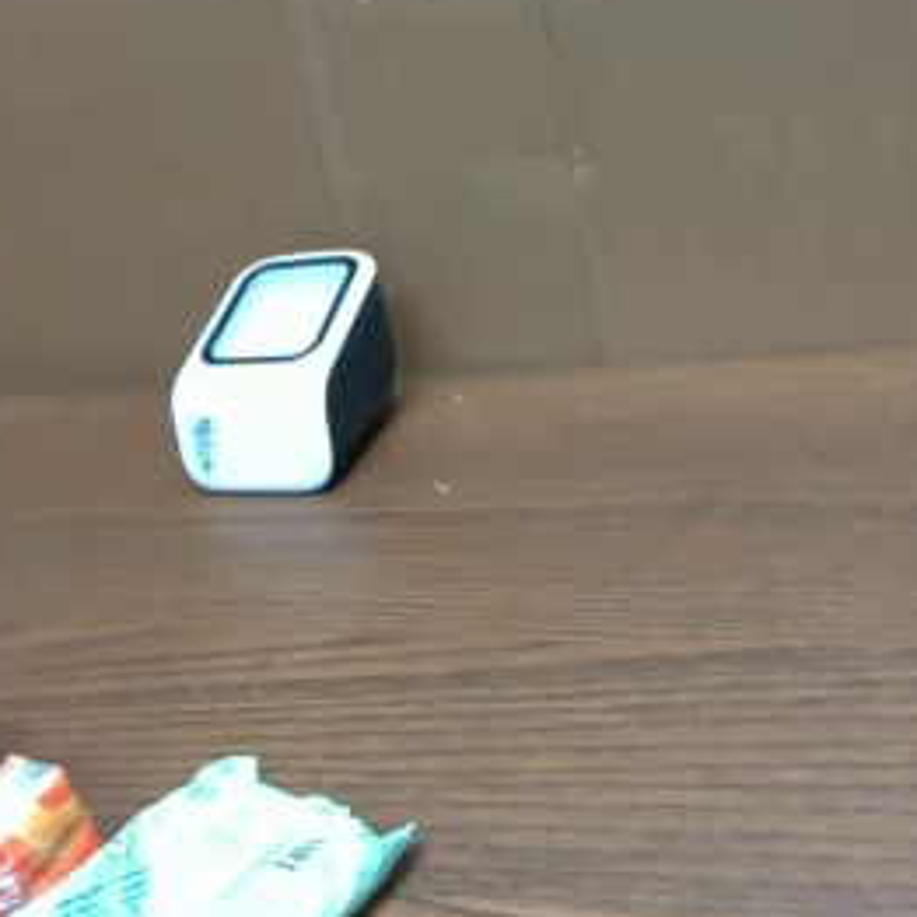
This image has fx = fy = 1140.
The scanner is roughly 12 cm across.
